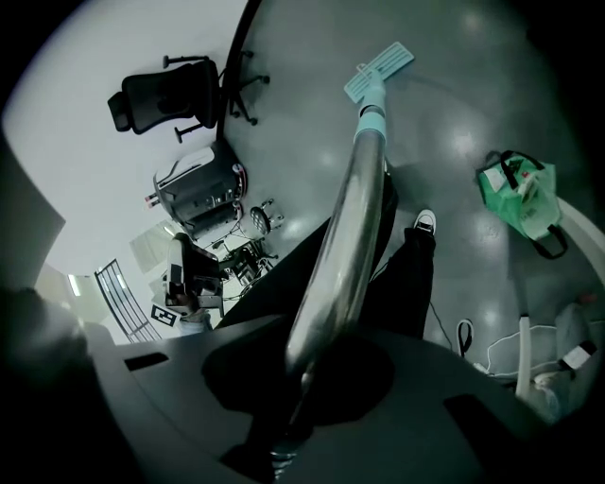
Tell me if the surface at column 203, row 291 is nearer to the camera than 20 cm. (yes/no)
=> No
